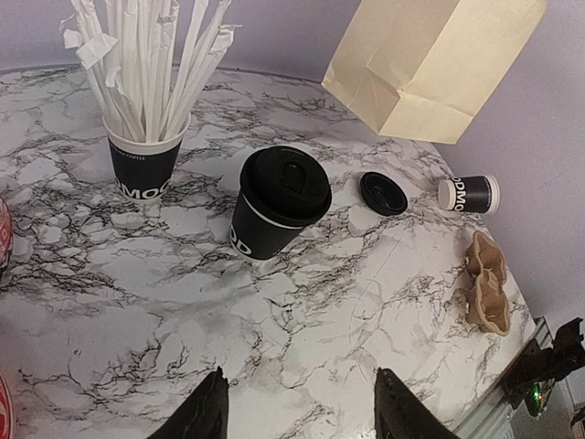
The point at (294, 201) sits 25.9 centimeters from the camera.
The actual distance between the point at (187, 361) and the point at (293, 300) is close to 13.8 centimeters.
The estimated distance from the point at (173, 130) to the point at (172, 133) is 0.5 centimeters.
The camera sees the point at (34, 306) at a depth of 21.5 centimeters.
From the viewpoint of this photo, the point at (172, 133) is 26.0 centimeters away.
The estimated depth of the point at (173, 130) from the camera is 25.7 centimeters.
